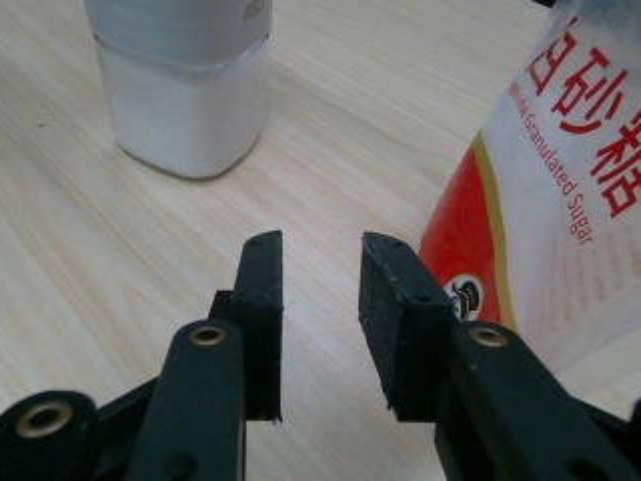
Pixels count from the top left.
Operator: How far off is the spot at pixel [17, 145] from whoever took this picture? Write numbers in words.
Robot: Two hundred twenty-five millimetres
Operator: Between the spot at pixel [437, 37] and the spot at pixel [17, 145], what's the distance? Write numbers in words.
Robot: Three hundred forty-six millimetres
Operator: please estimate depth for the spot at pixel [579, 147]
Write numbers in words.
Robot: One hundred thirty millimetres
